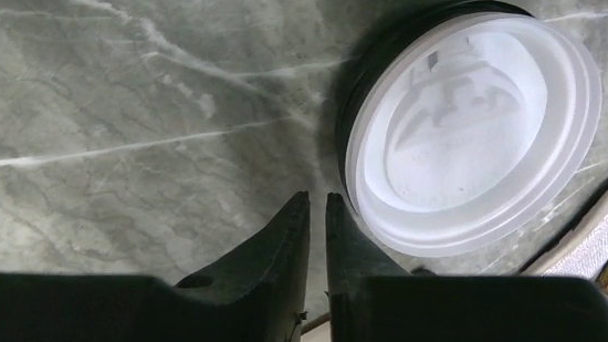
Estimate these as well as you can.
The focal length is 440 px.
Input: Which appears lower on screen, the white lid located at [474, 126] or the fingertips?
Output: In the image, the fingertips appear lower than the white lid located at [474, 126].
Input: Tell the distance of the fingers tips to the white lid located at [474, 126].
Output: It measures 80mm.
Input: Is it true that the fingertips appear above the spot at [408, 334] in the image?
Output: Yes.
